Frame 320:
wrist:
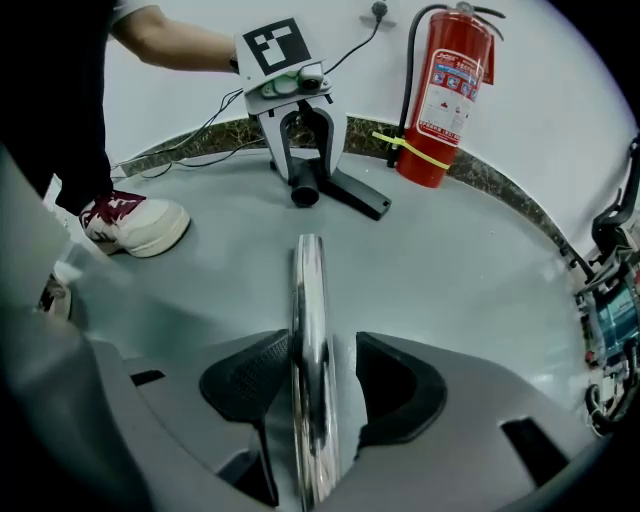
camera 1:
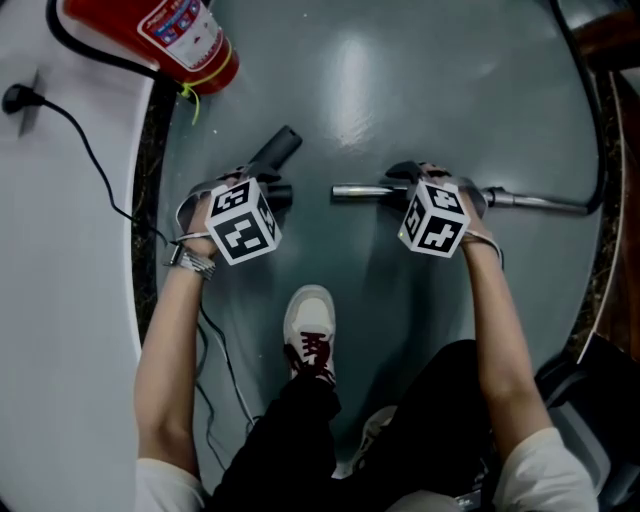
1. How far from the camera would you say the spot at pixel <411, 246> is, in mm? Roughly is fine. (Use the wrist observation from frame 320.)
around 197 millimeters
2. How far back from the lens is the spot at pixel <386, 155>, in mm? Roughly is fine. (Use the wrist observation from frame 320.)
around 380 millimeters
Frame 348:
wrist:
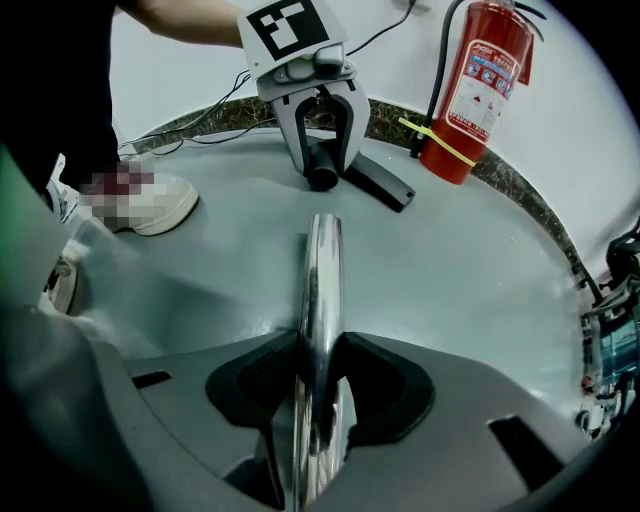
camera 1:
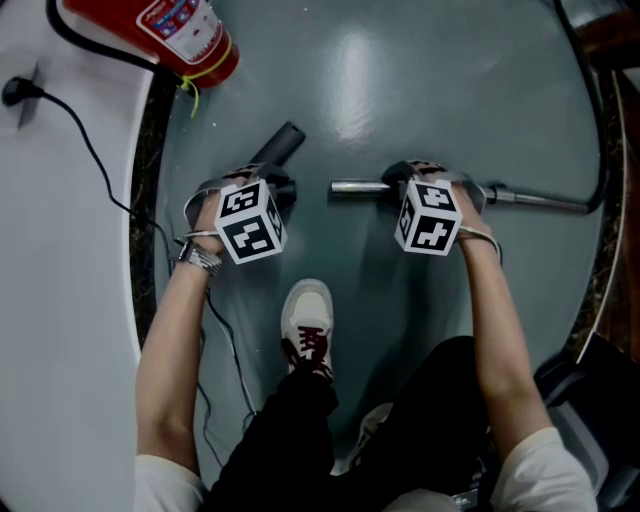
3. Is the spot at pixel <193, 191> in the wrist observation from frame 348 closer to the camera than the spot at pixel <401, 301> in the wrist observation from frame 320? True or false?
false
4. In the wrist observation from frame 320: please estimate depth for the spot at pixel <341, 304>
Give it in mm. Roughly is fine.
around 148 millimeters
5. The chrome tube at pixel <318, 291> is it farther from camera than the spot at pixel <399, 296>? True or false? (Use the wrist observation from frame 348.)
false
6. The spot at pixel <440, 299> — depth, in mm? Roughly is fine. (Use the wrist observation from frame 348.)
around 138 millimeters
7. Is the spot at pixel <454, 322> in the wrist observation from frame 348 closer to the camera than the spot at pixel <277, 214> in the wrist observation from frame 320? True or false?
true
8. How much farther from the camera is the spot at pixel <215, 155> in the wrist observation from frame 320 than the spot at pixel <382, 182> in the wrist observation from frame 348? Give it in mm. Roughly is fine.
185 millimeters
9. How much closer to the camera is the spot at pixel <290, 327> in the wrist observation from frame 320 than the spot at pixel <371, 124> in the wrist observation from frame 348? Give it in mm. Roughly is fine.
177 millimeters
